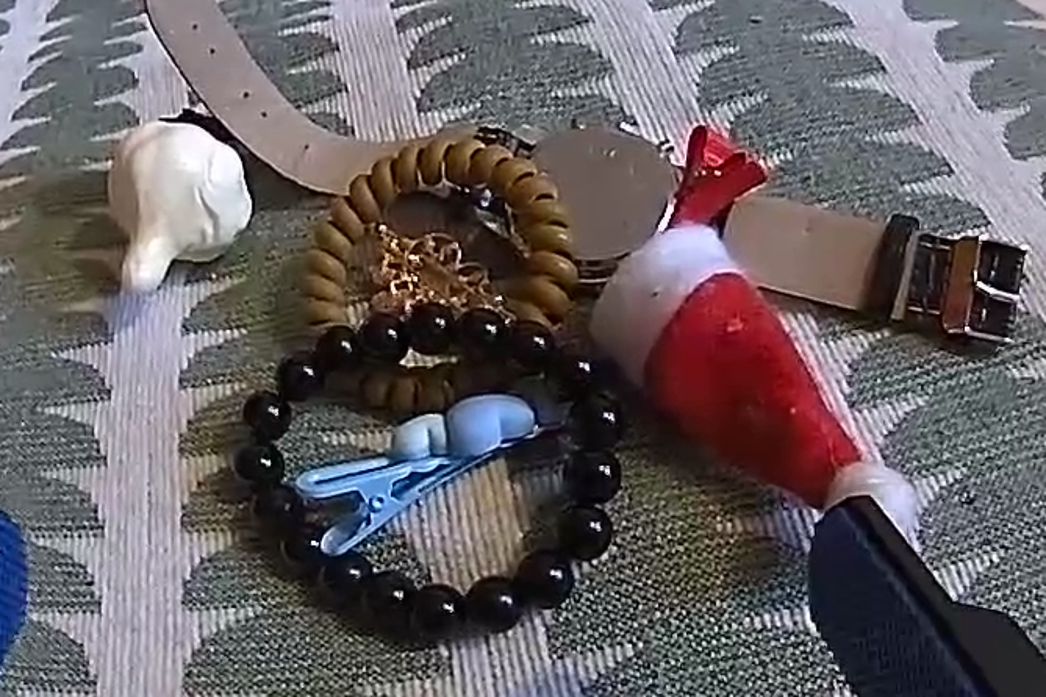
Slicing the image top to bottom at a point between the red Santa hat clip and the white figurine, would the white figurine be in the right or left half?
A: right B: left
Answer: B
Reading the image from its right edge, does the white figurine come later than the watch?
A: no B: yes
Answer: B
Would a gripper entering from the right border of the photo reach the red Santa hat clip sooner than one entering from the left border?
A: no B: yes
Answer: B
